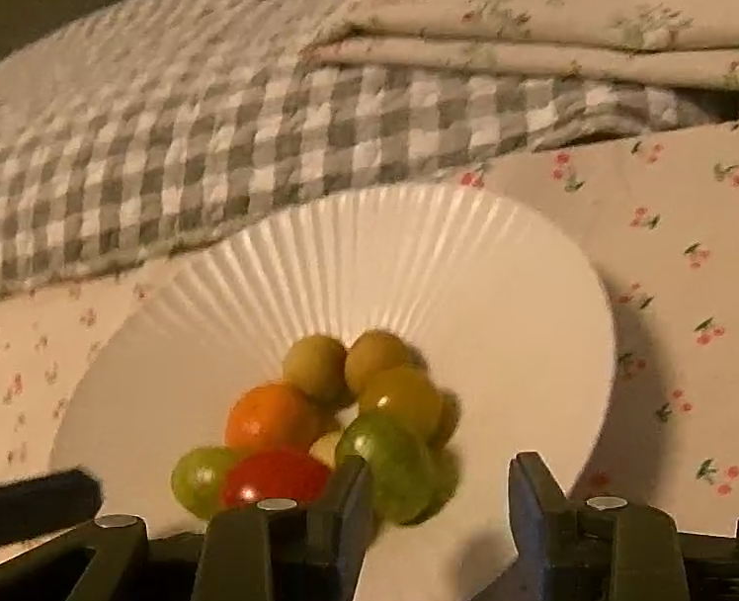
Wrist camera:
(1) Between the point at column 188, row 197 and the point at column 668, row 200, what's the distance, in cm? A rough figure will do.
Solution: 26
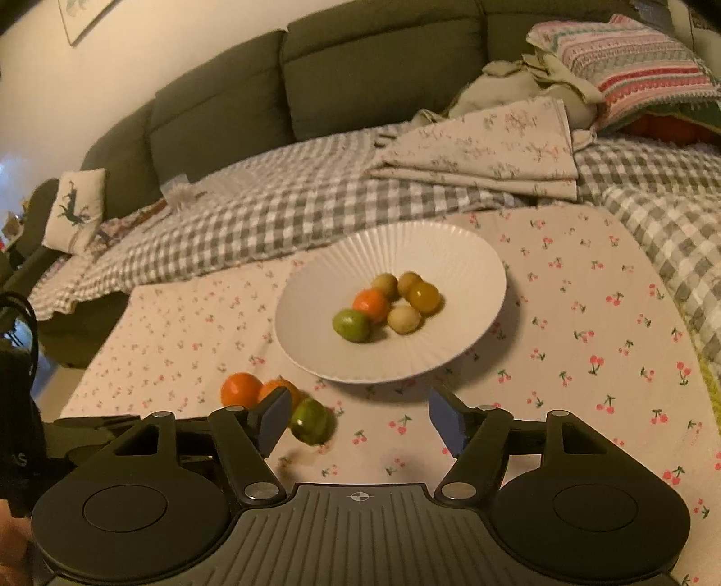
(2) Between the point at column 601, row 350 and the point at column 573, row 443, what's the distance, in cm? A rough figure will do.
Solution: 19
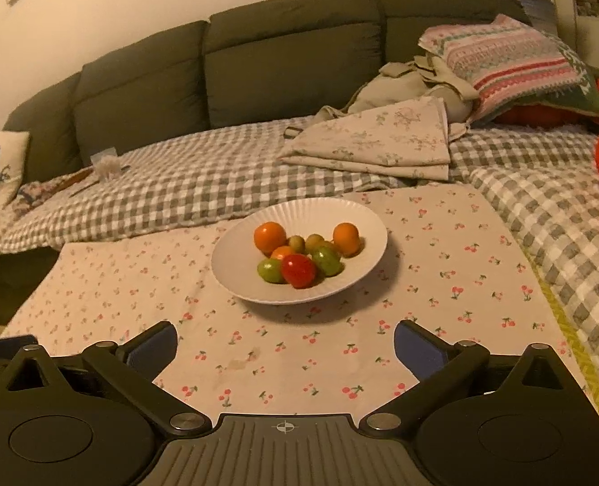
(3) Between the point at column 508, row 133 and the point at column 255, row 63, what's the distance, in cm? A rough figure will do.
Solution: 76
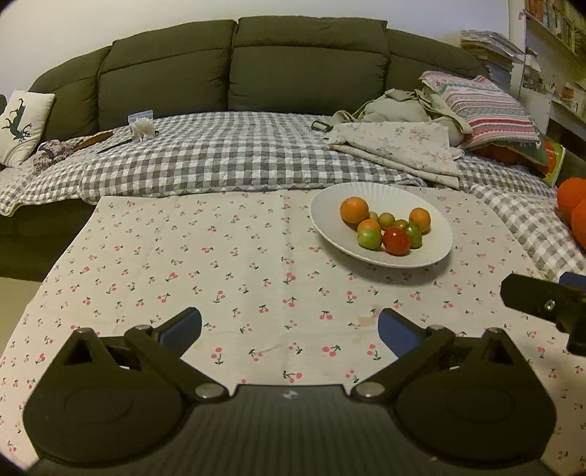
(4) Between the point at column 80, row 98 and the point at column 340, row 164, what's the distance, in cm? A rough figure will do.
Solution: 115
